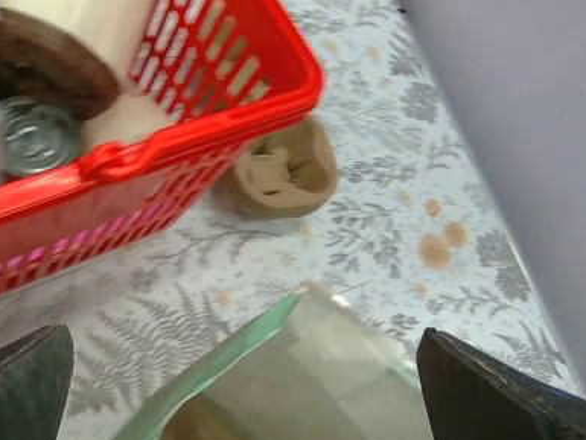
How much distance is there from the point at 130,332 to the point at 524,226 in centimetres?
49.8

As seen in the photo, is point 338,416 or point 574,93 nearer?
point 338,416

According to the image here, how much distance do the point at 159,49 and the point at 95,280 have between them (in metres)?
0.197

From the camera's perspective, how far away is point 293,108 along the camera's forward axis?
1.132ft

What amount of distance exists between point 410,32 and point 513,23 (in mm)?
130

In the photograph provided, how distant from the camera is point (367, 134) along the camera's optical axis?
2.277 feet

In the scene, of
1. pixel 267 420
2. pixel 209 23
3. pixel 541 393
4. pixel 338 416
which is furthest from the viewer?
pixel 209 23

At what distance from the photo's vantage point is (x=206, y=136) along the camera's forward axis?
311 millimetres

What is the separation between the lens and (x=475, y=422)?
0.114m

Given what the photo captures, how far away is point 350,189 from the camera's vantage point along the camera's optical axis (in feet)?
2.137

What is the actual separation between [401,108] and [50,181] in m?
0.531

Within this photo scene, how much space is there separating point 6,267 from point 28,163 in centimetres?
7.4

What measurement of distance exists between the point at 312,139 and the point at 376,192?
12.0 centimetres

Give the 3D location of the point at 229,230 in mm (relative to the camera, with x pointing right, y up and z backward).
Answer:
(-62, -11, -570)

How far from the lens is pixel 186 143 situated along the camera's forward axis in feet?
0.998

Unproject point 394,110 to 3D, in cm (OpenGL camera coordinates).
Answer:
(11.9, 12.8, -72.7)

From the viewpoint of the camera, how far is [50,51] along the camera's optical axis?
14.10 inches

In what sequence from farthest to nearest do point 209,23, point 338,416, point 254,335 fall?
point 209,23 → point 338,416 → point 254,335

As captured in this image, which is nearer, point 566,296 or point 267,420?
point 267,420

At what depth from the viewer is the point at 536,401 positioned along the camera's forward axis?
97mm

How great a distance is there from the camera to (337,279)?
0.597 m

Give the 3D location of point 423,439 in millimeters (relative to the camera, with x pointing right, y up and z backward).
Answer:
(64, -108, -291)

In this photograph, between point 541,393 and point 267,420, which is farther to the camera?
point 267,420
